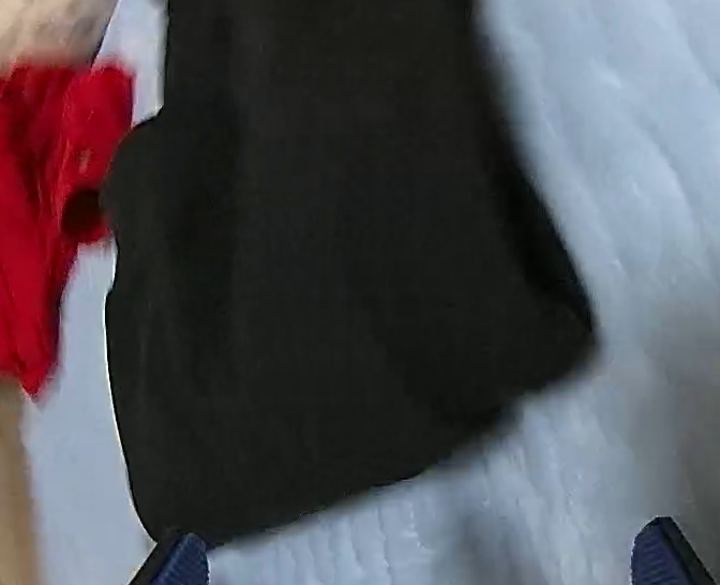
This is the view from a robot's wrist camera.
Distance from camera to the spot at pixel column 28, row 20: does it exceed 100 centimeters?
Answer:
No.
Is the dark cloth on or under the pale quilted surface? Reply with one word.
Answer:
On
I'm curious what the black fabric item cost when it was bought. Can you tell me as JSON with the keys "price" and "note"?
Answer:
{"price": null, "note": "The photo can't show what it cost."}
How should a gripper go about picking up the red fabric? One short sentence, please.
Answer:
Pinch a raised fold of it gently and lift slowly so it doesn't snag.
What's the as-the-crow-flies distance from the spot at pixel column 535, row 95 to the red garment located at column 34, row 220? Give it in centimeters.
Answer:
Roughly 64.4 centimeters.
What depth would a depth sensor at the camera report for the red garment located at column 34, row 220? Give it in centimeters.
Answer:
Roughly 67.6 centimeters from the viewpoint.
